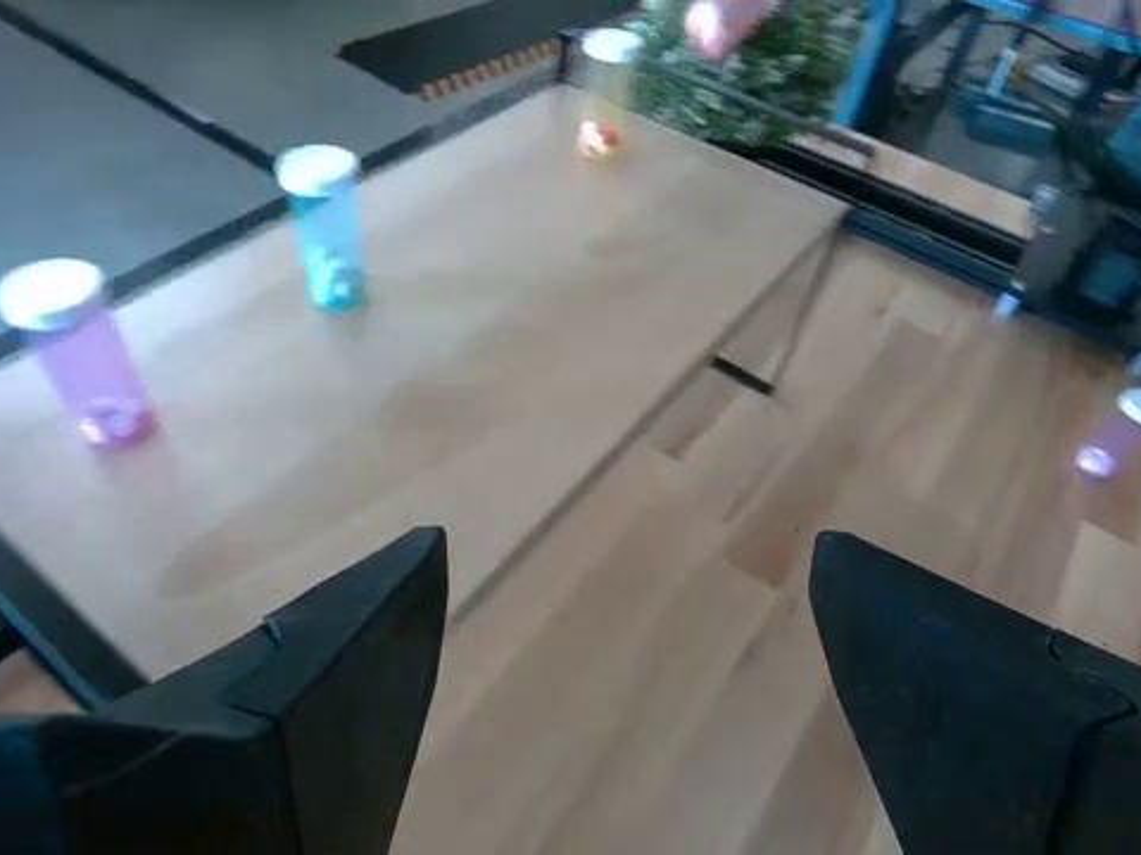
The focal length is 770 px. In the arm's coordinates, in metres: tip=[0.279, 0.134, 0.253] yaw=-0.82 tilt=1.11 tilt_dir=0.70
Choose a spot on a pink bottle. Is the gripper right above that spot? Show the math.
Pink bottle: pixel (51, 293)
Where the gripper would land: below the image
Gap right in the image ≈ -0.159 m
Gap up in the image ≈ 0.121 m
Image right, in the arm's axes = (cos(yaw), sin(yaw)) = (cos(-0.82), sin(-0.82)) = (0.682, -0.731)
Image up, in the arm's axes = (-sin(yaw), cos(yaw)) = (0.731, 0.682)
Move = gap right × image right + gap up × image up = -0.159 × (0.682, -0.731) + 0.121 × (0.731, 0.682) = (-0.020, 0.199) m
Target = tip + move = (0.279, 0.134) + (-0.020, 0.199) = (0.259, 0.333) m
Length of the move = √((-0.020)² + 0.199²) = 0.200 m
Lined up (within 0.02 m)? 0.200 ≥ 0.02, so no
